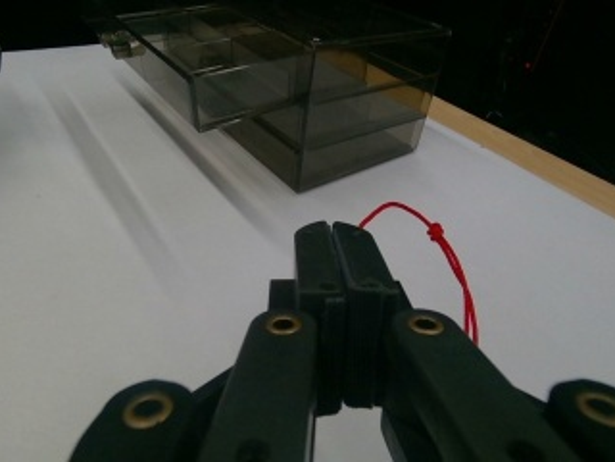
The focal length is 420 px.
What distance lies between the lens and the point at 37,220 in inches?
10.23

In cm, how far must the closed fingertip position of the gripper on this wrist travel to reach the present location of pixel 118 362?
13.5

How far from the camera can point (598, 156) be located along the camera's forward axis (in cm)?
161.8

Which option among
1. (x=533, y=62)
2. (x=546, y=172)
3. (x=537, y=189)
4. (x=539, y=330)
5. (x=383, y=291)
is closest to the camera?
(x=383, y=291)

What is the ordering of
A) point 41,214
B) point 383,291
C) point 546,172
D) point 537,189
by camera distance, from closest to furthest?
point 383,291
point 41,214
point 537,189
point 546,172

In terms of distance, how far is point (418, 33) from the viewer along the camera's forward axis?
0.956 ft

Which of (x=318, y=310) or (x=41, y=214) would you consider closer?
(x=318, y=310)

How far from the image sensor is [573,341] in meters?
0.234

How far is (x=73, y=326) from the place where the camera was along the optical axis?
204mm

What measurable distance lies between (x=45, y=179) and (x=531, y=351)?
33.0cm

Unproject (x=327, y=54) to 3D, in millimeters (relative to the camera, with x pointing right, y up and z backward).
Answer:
(12, 107, -253)

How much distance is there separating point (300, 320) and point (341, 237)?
3.4cm

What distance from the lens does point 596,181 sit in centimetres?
40.1

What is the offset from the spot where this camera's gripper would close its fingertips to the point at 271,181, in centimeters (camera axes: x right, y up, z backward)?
(-3.3, 4.4, -20.8)

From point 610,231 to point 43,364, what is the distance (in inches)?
14.78

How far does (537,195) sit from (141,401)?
358 mm

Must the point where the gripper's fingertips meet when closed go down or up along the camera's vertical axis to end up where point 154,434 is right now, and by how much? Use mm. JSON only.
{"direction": "down", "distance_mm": 18}

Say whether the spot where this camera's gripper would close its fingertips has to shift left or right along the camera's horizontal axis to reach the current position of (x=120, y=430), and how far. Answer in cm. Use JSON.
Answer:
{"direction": "left", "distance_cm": 2.9}

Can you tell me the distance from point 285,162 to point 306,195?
0.094 feet

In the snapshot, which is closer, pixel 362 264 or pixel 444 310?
pixel 362 264

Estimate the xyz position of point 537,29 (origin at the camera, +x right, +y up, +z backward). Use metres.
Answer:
(0.944, 0.827, -1.734)

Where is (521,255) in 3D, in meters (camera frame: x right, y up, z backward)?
(0.145, -0.016, -0.286)

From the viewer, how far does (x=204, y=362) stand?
0.198 meters

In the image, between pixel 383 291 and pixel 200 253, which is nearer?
pixel 383 291

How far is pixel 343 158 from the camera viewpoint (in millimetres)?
319

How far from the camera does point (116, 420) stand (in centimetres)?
5.2

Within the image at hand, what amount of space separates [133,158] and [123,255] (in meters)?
0.111
